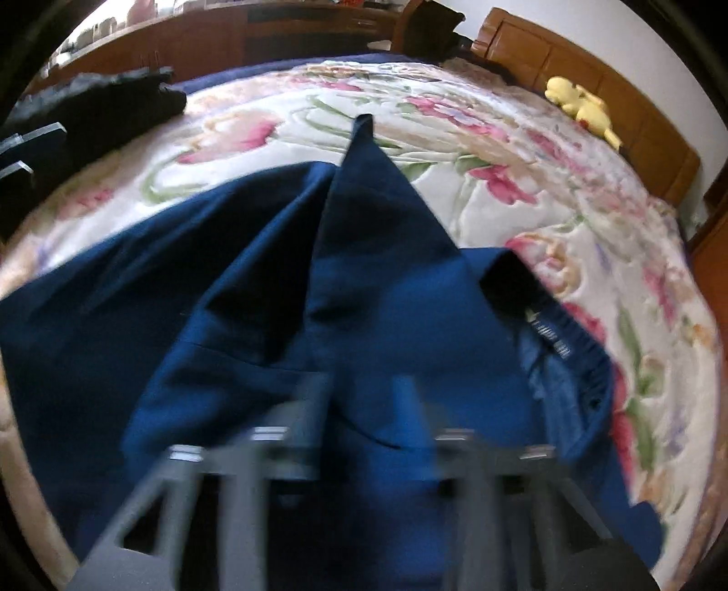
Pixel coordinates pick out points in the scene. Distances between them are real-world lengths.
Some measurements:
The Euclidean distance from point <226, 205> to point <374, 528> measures nineteen centimetres.
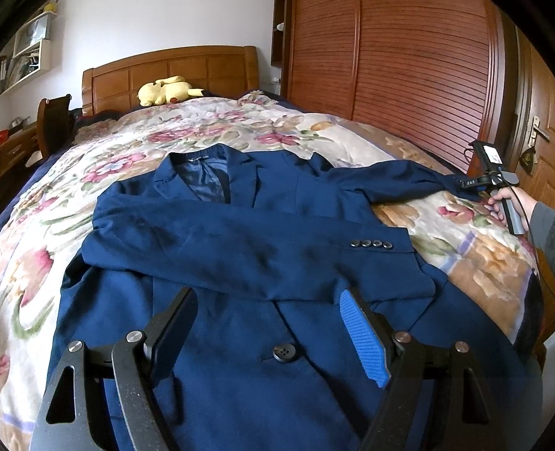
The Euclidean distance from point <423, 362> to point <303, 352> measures twelve centimetres.
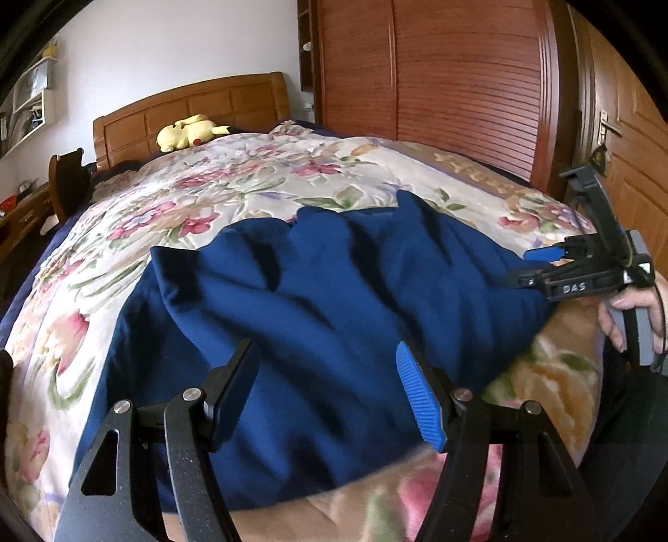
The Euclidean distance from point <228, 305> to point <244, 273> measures five centimetres.
